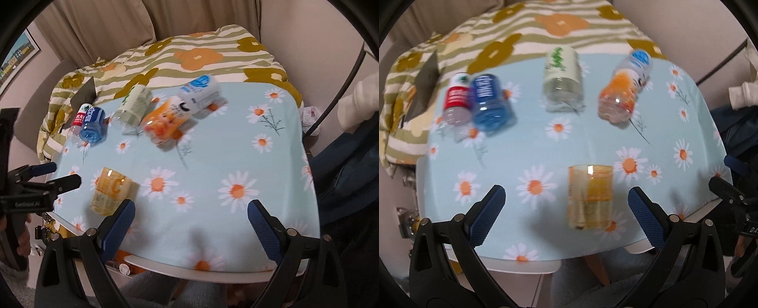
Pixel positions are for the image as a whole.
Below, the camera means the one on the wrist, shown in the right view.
Q: Which one is closer to the lens, the spot at pixel 504,111 or the spot at pixel 632,36, in this image?
A: The spot at pixel 504,111
Q: distance from camera to the worktop @ 526,147 (inches)? A rough figure will do. Spell it out.
A: Nine inches
Q: Camera distance of the spot at pixel 547,186 (inches)? A rough figure will do. Spell it out.
A: Eight inches
Q: Please report the distance between the lens and the spot at pixel 535,160. In inches, please. A rough figure will do. Spell it out.
A: Nine inches
Q: What is the distance between the camera and the spot at pixel 610,95 (inches)? A rough figure will do. Spell it out.
A: Eight inches
Q: Estimate, in the real 3D scene, the distance from the spot at pixel 504,111 to the worktop @ 526,147. In inches, please. A rough figure will do. Spell it out.
A: Three inches
